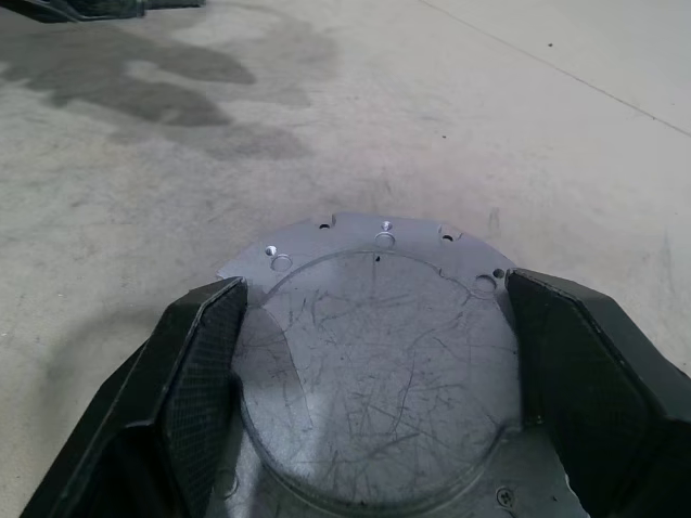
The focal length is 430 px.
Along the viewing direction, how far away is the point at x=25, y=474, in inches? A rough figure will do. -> 4 in
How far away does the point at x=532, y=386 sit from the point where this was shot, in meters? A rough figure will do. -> 0.09 m
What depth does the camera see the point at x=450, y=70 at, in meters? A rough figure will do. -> 0.25 m
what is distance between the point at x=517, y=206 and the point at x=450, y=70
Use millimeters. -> 112 mm
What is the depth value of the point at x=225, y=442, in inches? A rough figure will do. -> 3 in
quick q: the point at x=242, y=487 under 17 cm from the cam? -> yes
